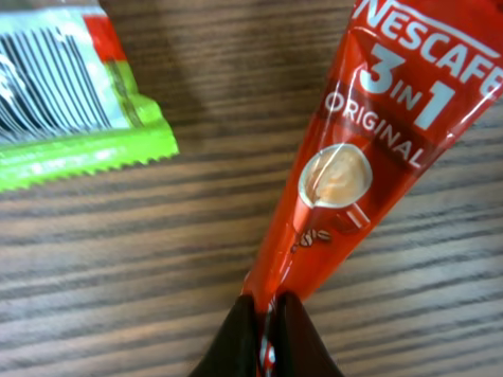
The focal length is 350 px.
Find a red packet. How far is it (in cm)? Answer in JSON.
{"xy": [434, 54], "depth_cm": 7.1}
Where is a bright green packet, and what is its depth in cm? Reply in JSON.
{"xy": [43, 117], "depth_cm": 6.3}
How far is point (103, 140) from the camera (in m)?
0.07
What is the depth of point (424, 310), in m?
0.11
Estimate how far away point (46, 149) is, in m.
0.07
